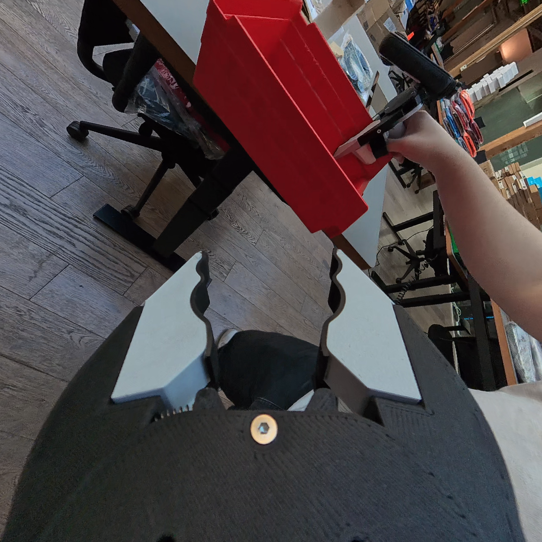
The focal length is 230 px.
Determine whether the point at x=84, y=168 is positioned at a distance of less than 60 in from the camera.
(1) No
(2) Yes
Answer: (2) Yes
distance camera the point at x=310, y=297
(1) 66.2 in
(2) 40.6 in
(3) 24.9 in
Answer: (1) 66.2 in
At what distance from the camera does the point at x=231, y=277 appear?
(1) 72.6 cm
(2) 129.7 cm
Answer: (2) 129.7 cm
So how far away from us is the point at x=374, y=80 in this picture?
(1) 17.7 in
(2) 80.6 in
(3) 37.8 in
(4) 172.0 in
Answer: (3) 37.8 in
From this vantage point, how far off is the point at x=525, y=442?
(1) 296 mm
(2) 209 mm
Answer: (2) 209 mm
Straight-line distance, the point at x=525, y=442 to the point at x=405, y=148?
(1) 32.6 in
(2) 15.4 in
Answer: (2) 15.4 in
